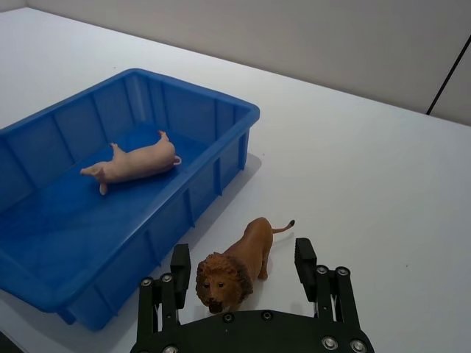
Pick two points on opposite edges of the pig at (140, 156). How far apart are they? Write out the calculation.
Physical span: about 8.4 cm
Edge pixels: (90, 175), (173, 144)
Span in pixels = sqrt((173 - 90)^2 + (175 - 144)^2) = 89 px
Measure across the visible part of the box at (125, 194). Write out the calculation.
Physical span: about 17.5 cm
Edge pixels: (33, 114), (177, 240)
Span in pixels = sqrt((177 - 33)^2 + (240 - 114)^2) = 191 px
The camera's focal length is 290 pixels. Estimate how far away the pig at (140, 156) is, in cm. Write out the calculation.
Depth = focal length * physical span / span in pixels = 290 * 8.4 / 89 = 27.4 cm
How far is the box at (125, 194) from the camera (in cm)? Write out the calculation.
Depth = focal length * physical span / span in pixels = 290 * 17.5 / 191 = 26.6 cm
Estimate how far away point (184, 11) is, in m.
0.53
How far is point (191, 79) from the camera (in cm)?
47.7
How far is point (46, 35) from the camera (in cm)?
57.0
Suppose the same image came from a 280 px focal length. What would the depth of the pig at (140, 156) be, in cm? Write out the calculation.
Depth = focal length * physical span / span in pixels = 280 * 8.4 / 89 = 26.4 cm
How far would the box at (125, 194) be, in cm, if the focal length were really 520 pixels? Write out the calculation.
Depth = focal length * physical span / span in pixels = 520 * 17.5 / 191 = 47.6 cm
